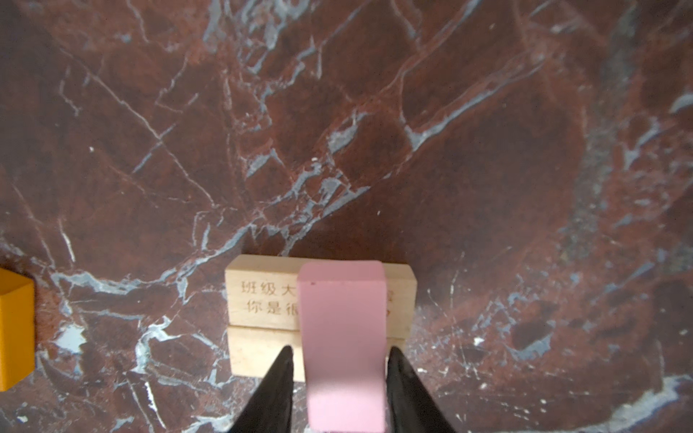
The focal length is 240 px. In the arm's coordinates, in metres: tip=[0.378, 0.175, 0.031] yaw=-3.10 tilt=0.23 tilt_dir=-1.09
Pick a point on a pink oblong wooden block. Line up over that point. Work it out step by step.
Pink oblong wooden block: pixel (343, 318)
Where the gripper would land: (335, 357)
Gap right in the picture ≈ 0.003 m
Gap up in the picture ≈ 0.023 m
Picture right, in the arm's axes = (cos(yaw), sin(yaw)) = (cos(-3.10), sin(-3.10)) = (-0.999, -0.042)
Picture up, in the arm's axes = (-sin(yaw), cos(yaw)) = (0.042, -0.999)
Move = gap right × picture right + gap up × picture up = 0.003 × (-0.999, -0.042) + 0.023 × (0.042, -0.999) = (-0.002, -0.023) m
New position = tip + move = (0.378, 0.175) + (-0.002, -0.023) = (0.376, 0.152) m
Length of the move = √((-0.002)² + (-0.023)²) = 0.023 m
Lined up already (within 0.02 m)? 0.023 ≥ 0.02, so no
